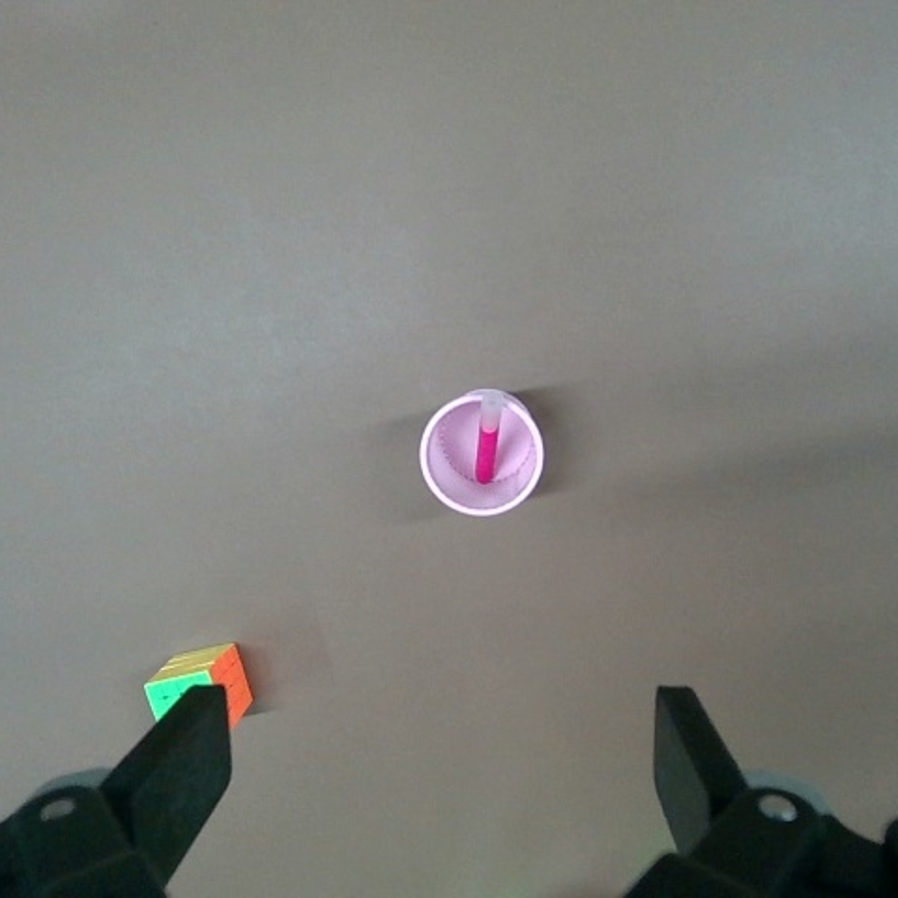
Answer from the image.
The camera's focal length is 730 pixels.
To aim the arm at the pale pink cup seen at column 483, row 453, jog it 0.6 centimetres right and 2.8 centimetres up.
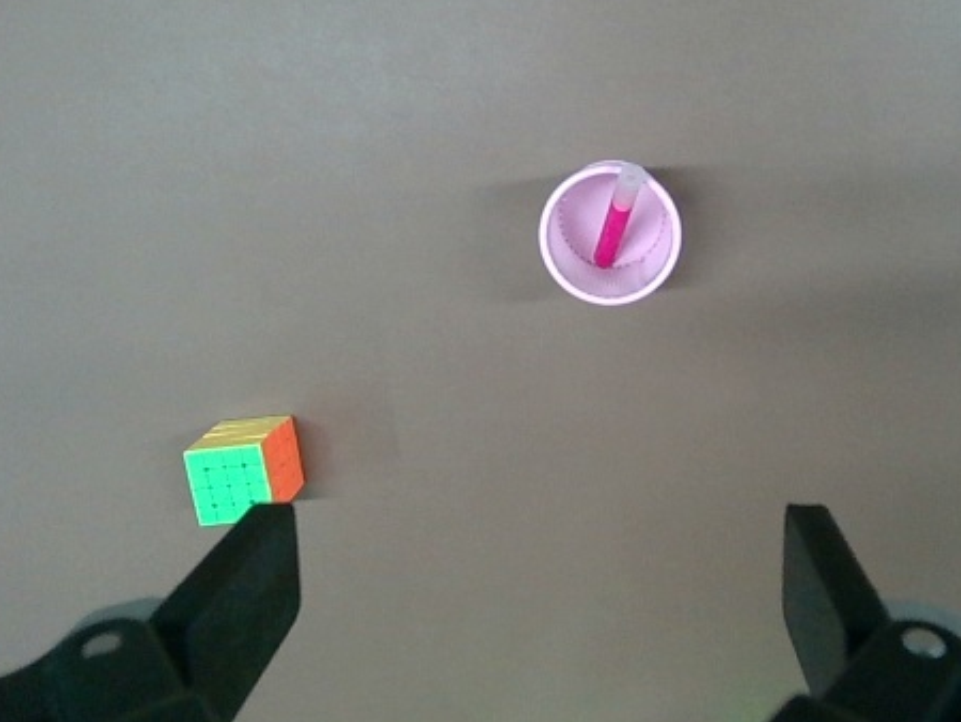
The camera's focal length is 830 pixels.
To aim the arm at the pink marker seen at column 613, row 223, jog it 2.4 centimetres right and 3.9 centimetres up.
